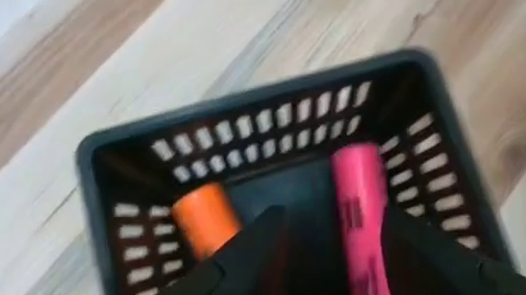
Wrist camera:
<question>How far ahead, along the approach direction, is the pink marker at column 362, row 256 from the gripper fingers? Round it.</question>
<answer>2 centimetres forward.</answer>
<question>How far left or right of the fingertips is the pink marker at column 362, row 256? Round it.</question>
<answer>Around 1 centimetre to the right.</answer>
